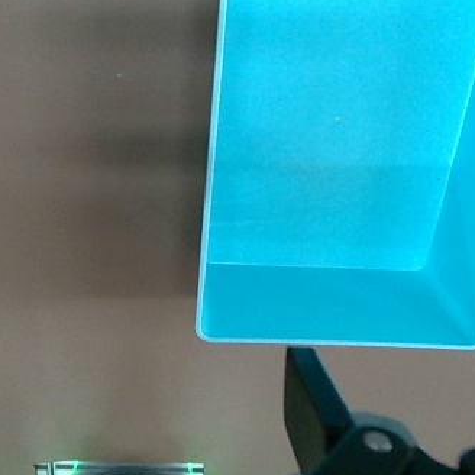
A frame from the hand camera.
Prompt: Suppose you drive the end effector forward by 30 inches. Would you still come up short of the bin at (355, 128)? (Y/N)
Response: N

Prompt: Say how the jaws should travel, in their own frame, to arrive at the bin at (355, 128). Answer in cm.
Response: 18.2 to the right, 4.7 up, 33.0 forward

